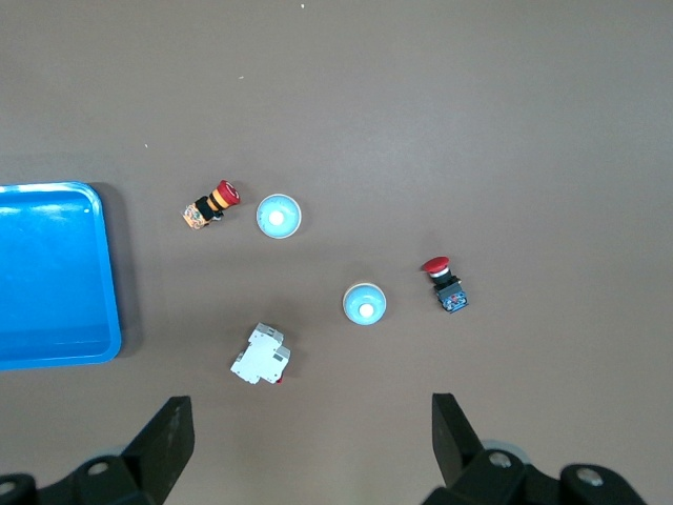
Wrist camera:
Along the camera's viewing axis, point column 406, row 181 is 23.3 inches out.
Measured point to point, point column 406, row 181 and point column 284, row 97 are 8.3 inches apart.
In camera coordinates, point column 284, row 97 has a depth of 22.6 inches.
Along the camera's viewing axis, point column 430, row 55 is 22.4 inches out.
